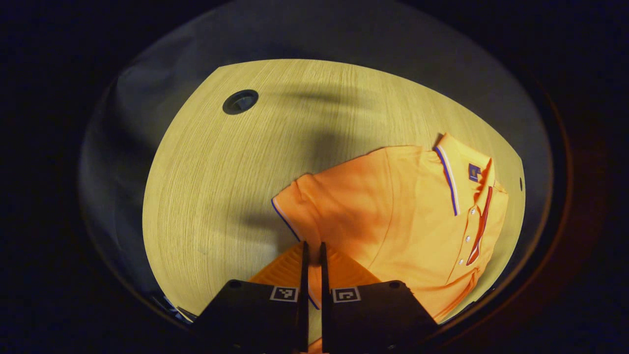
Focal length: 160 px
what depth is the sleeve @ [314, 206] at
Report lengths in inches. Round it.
6 inches
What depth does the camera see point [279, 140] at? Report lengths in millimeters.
170 millimeters
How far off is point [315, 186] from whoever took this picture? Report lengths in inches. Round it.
6 inches
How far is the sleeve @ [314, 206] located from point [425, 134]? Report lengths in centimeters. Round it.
19 centimeters
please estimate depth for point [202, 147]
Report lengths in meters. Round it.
0.17 meters
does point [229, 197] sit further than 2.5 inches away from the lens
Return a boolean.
true
